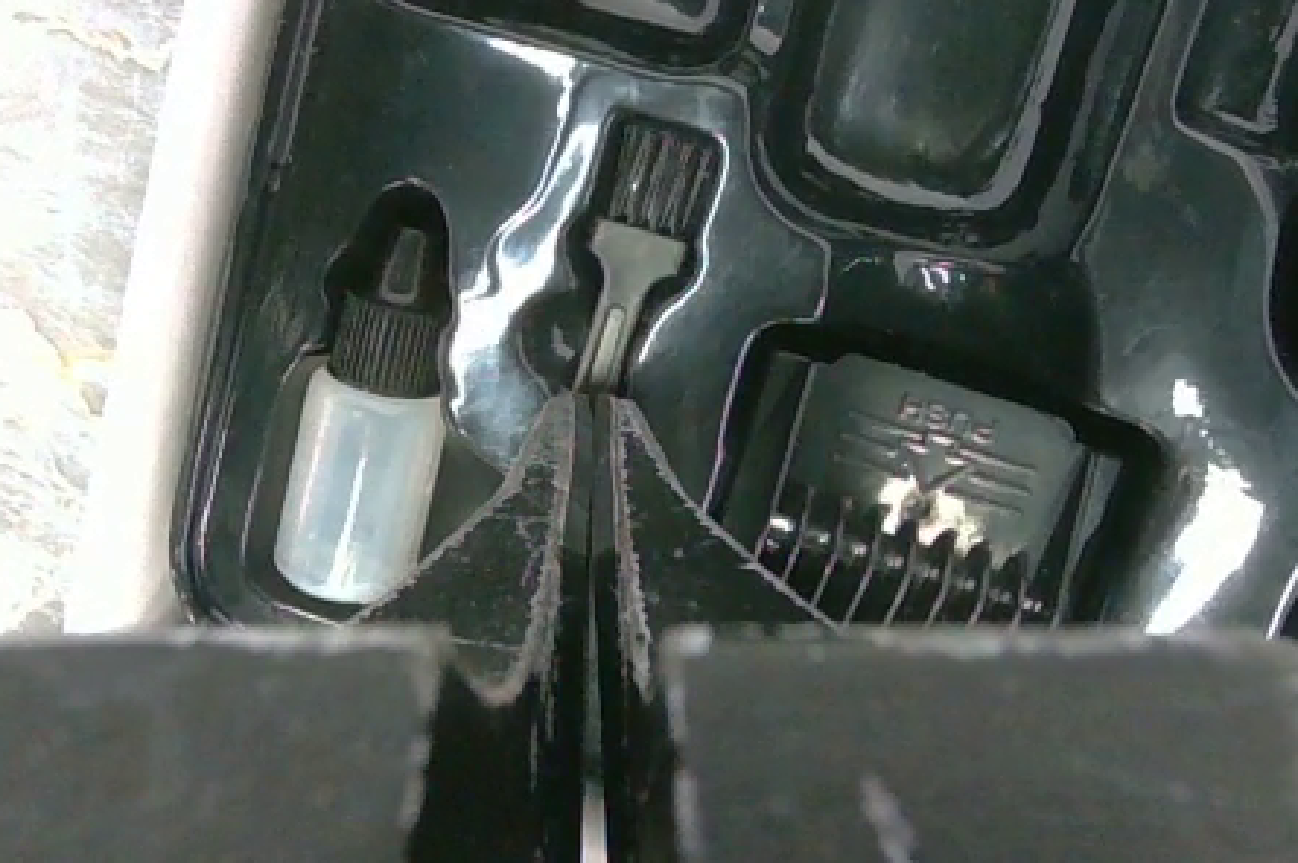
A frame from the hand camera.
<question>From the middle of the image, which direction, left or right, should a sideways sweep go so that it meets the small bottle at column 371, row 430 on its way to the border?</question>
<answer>left</answer>
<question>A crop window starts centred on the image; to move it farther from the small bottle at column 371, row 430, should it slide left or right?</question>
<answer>right</answer>
